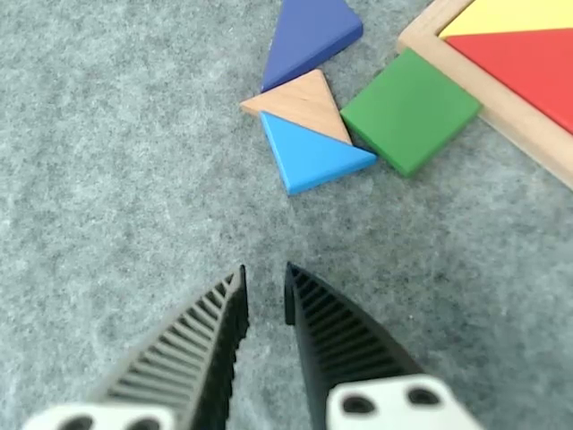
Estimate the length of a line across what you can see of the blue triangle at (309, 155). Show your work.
Actual size ≈ 2.3 cm
Opposite edges: (296, 191), (319, 133)
Size in pixels = √((319 − 296)² + (191 − 133)²) = 62 px
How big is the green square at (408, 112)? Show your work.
Actual size ≈ 3.6 cm
Opposite edges: (372, 147), (446, 76)
Size in pixels = √((446 − 372)² + (147 − 76)²) = 103 px
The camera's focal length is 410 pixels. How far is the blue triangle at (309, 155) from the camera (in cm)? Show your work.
Depth = focal length × actual size / size in pixels = 410 × 2.3 / 62 = 15.2 cm
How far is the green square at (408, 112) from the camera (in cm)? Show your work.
Depth = focal length × actual size / size in pixels = 410 × 3.6 / 103 = 14.3 cm
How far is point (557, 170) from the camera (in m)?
0.136
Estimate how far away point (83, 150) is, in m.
0.175
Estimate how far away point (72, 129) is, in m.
0.179
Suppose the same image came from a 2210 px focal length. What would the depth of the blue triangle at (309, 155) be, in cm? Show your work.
Depth = focal length × actual size / size in pixels = 2210 × 2.3 / 62 = 82.0 cm
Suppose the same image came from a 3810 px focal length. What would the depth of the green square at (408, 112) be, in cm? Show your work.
Depth = focal length × actual size / size in pixels = 3810 × 3.6 / 103 = 133.2 cm
